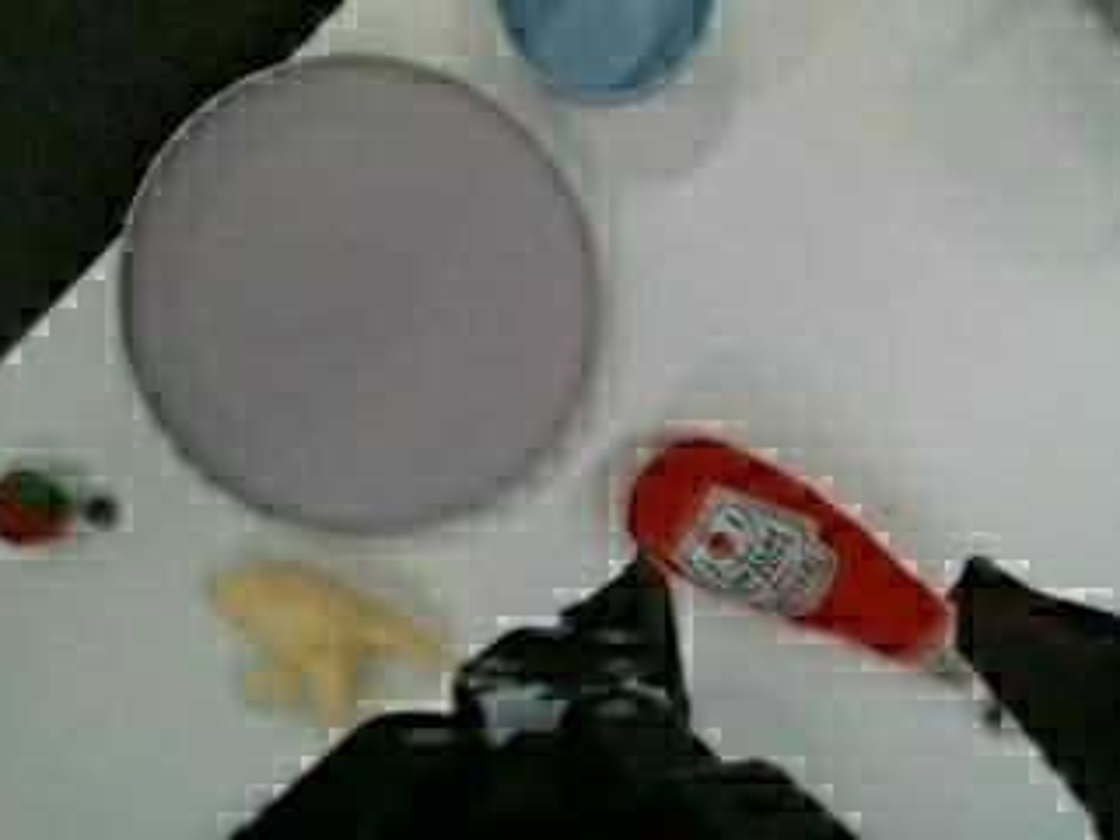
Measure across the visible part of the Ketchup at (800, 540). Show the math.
Physical size ~ 6.6 cm
Edges: (764, 613), (822, 497)
Size in pixels = sqrt((822 - 764)**2 + (613 - 497)**2) = 130 px
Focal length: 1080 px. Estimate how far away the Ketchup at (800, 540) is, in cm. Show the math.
Distance from the camera = focal length * physical size / size in pixels = 1080 * 6.6 / 130 = 54.8 cm
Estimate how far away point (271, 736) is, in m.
0.569
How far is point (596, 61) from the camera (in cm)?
56.4
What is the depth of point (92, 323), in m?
0.568
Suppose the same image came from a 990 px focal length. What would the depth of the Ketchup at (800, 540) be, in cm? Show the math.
Distance from the camera = focal length * physical size / size in pixels = 990 * 6.6 / 130 = 50.3 cm
